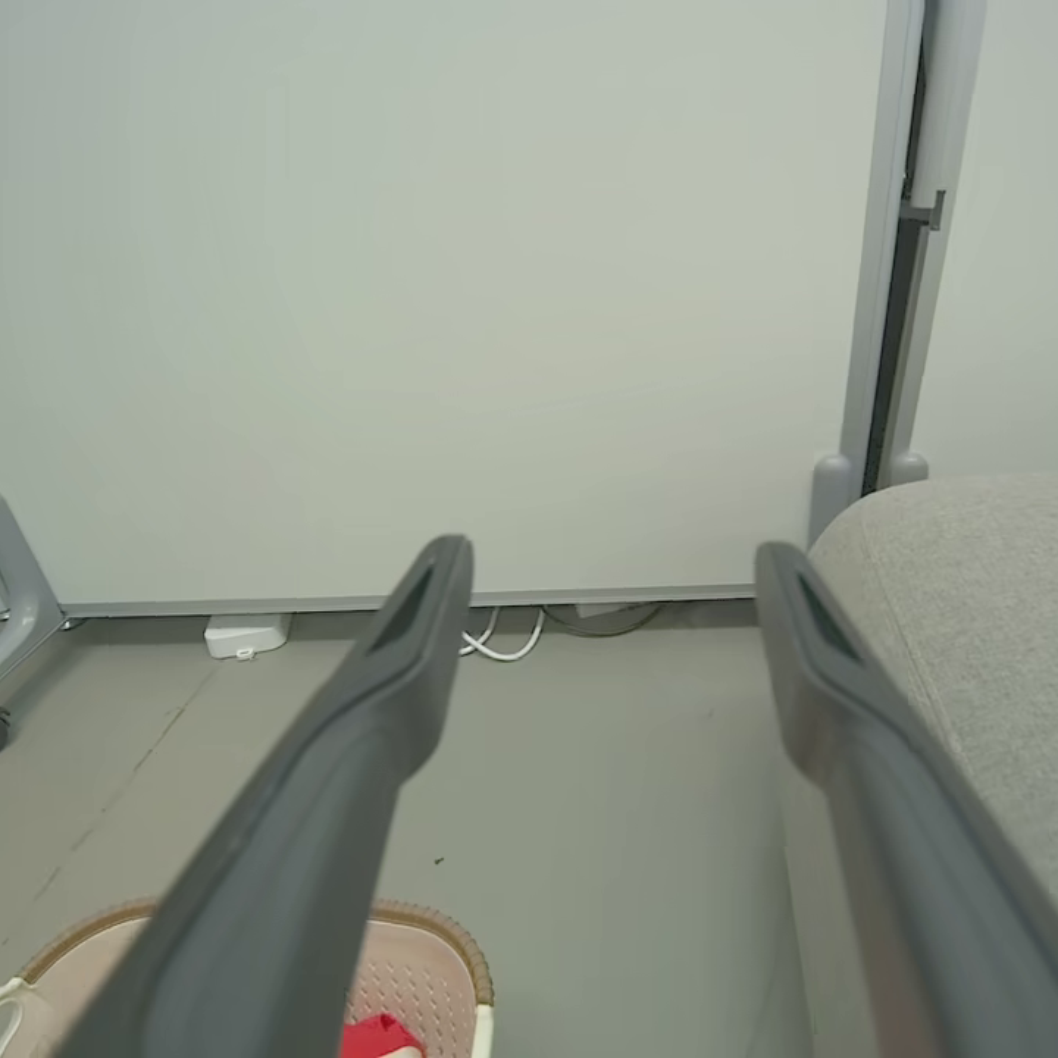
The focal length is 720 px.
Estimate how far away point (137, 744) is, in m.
0.766
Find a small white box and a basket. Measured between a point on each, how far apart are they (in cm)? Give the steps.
Small white box: pixel (244, 634), depth ≈ 88.5 cm
Basket: pixel (420, 982), depth ≈ 44.4 cm
Offset in the image plane ≈ 37.2 cm
Depth offset = 88.5 - 44.4 = 44.1 cm
Total distance = sqrt(offset in the image plane^2 + depth offset^2) = sqrt(37.2^2 + 44.1^2) = 57.7 cm
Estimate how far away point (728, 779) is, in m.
0.698
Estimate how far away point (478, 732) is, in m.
0.763
